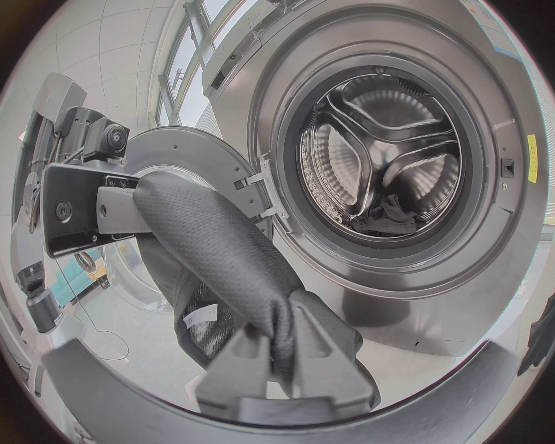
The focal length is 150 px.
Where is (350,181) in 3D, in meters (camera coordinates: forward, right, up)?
(0.469, 0.247, 0.137)

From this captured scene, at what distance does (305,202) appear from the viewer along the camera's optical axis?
322 millimetres

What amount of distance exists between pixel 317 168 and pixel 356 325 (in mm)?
520

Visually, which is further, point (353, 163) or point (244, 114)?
point (353, 163)

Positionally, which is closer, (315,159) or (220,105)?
(220,105)

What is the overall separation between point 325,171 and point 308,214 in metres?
0.282

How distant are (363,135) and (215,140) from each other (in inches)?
15.37

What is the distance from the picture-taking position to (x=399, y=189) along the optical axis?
37.0 cm

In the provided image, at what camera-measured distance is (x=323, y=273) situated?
1.065 ft

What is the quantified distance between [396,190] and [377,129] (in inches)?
7.51

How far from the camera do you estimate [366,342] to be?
32.2cm

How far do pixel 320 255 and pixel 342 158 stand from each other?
33.3 cm

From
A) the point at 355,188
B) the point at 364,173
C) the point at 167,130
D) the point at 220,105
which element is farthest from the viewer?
the point at 355,188

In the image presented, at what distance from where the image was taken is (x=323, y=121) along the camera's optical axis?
0.438 m

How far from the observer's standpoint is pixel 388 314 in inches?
9.63

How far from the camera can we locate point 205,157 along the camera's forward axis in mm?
249

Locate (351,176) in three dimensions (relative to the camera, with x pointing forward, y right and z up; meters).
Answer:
(0.460, 0.244, 0.151)

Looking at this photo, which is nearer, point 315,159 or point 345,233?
point 345,233

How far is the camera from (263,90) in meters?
0.207

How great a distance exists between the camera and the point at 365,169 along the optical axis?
40.3 centimetres

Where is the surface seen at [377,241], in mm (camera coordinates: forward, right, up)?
(266, 200, -39)

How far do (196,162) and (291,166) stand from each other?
0.600 ft

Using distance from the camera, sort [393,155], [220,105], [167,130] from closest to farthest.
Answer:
[167,130] → [220,105] → [393,155]
